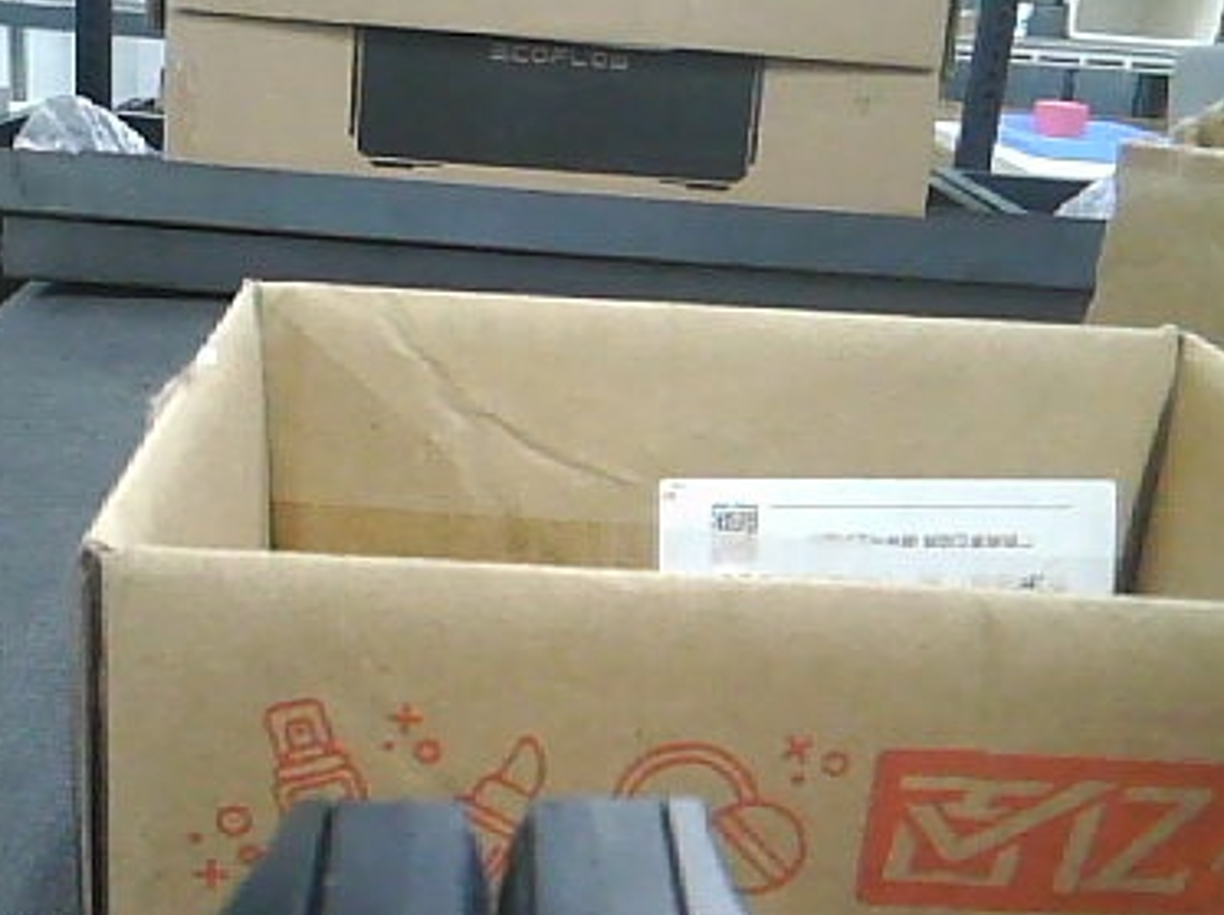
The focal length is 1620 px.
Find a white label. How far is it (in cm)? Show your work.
Pixel: (887, 536)
Edges: (657, 537), (1120, 537)
Span in the image = 1120 - 657 = 463 px
Actual span: about 10.6 cm
Distance from the camera = focal length * actual span / span in the image = 1620 * 10.6 / 463 = 37.1 cm
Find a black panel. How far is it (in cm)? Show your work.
Pixel: (556, 109)
Edges: (356, 92), (755, 121)
Span in the image = sqrt((755 - 356)^2 + (121 - 92)^2) = 400 px
Actual span: about 24.1 cm
Distance from the camera = focal length * actual span / span in the image = 1620 * 24.1 / 400 = 97.6 cm
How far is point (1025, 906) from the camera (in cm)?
22.4
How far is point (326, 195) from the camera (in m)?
0.93
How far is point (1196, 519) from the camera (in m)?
0.35
